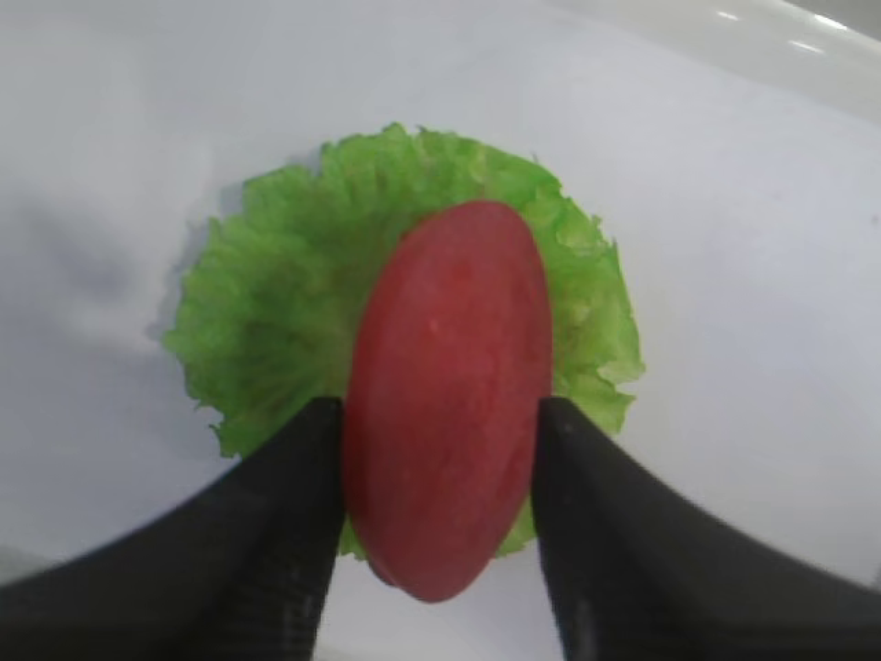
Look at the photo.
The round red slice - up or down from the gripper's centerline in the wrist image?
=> up
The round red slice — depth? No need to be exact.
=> 0.11 metres
